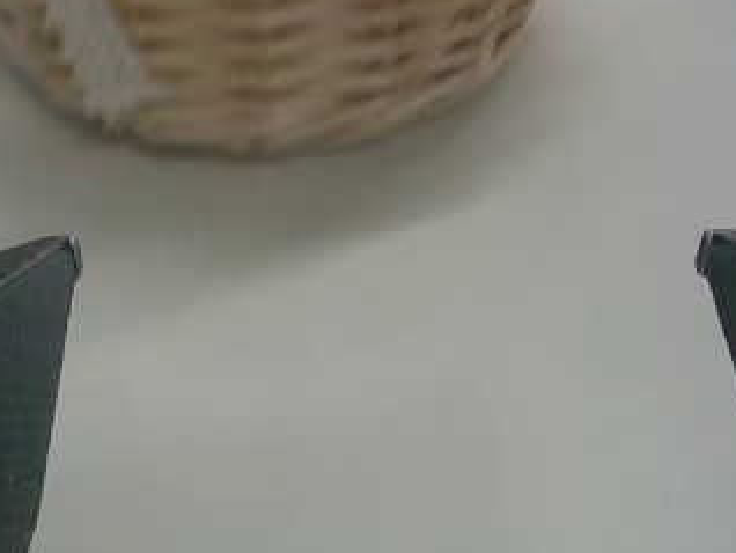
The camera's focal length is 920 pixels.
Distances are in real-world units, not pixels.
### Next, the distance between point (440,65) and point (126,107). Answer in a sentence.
It's about 0.088 meters.

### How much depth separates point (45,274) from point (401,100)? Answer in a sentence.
My estimate is 0.167 meters.

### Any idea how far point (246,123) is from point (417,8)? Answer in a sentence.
That's roughly 0.055 meters.

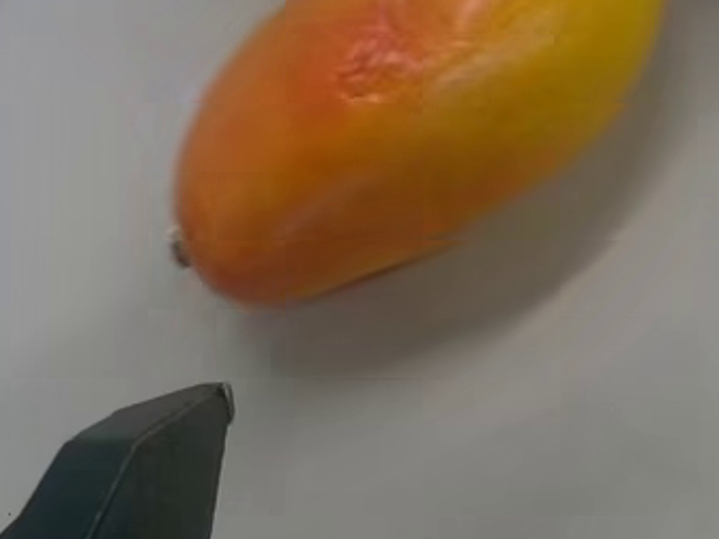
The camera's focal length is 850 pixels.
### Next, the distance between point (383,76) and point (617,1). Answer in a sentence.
It's about 0.043 meters.

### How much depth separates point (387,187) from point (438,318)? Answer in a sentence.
My estimate is 0.032 meters.

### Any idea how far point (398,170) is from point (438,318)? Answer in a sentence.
That's roughly 0.044 meters.

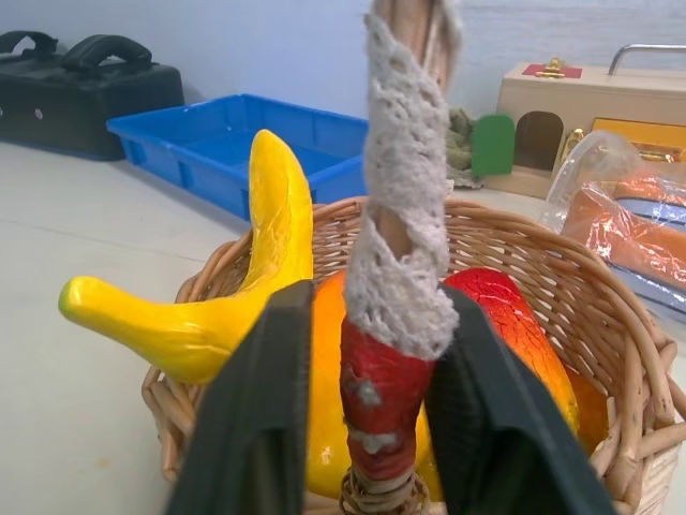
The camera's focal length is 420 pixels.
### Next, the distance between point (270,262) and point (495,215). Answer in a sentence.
It's about 0.134 meters.

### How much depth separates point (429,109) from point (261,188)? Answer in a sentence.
My estimate is 0.136 meters.

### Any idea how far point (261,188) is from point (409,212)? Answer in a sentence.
That's roughly 0.146 meters.

